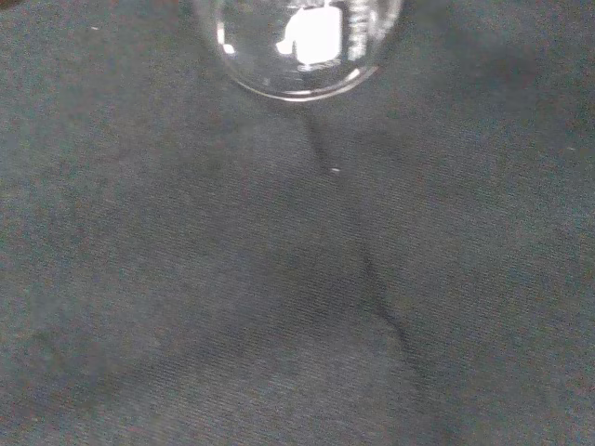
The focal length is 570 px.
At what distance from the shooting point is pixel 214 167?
0.18 m

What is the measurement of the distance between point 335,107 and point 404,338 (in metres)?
0.08

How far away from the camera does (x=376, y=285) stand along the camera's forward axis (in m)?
0.16

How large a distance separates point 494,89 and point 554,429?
10.4 centimetres

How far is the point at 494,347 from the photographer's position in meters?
0.16

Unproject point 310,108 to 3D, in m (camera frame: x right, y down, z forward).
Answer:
(0.003, -0.038, 0.185)

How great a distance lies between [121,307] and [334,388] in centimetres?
6.5

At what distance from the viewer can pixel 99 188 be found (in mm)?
178

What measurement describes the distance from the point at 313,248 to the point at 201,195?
0.04 metres

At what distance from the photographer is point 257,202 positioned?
173mm

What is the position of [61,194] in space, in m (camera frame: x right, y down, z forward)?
(-0.074, -0.009, 0.178)

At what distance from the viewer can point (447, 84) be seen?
0.614ft

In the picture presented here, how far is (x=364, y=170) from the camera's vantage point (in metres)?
0.18

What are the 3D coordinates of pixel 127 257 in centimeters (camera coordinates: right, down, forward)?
(-5.1, 1.0, 16.9)

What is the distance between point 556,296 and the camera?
161 millimetres

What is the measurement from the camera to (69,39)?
199mm

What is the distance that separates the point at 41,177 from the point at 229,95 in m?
0.07

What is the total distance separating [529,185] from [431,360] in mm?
62
